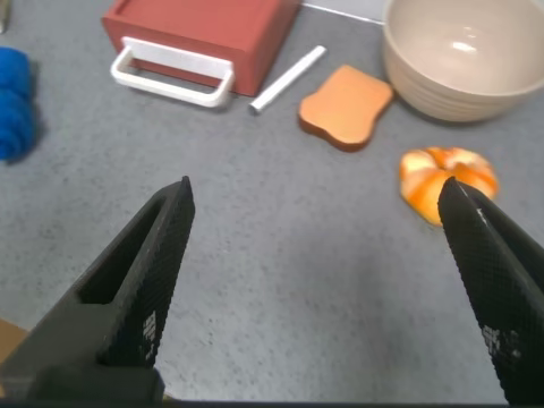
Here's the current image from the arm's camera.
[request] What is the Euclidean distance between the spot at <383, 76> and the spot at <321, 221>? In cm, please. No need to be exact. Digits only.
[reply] 24
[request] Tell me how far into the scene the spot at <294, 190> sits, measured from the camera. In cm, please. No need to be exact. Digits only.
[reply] 43
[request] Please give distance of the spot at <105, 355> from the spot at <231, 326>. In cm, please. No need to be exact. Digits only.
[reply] 31
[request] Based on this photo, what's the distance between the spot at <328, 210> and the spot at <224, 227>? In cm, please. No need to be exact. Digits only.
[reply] 12
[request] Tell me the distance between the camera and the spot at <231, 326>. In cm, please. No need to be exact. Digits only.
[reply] 36
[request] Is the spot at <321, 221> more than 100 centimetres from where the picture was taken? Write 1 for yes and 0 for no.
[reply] 0
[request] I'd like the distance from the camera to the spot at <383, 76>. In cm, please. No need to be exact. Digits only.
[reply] 50
